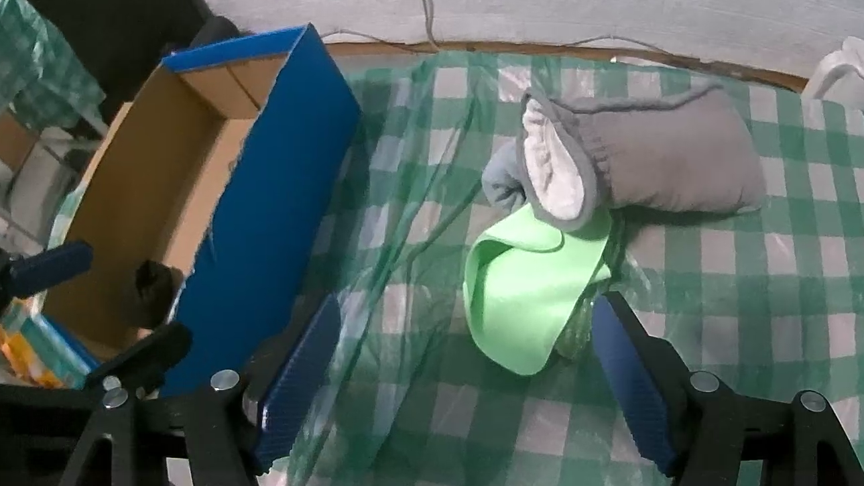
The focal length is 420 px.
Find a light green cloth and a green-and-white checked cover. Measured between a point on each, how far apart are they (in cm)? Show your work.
Light green cloth: pixel (529, 273), depth: about 26.2 cm
Green-and-white checked cover: pixel (790, 276), depth: about 24.4 cm
Offset in the image plane: about 21.2 cm
Depth offset = 26.2 - 24.4 = 1.8 cm
Straight-line distance = sqrt(offset in the image plane^2 + depth offset^2) = sqrt(21.2^2 + 1.8^2) = 21.3 cm
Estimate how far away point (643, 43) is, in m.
0.79
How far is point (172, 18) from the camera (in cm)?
87.9
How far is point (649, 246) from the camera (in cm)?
28.3
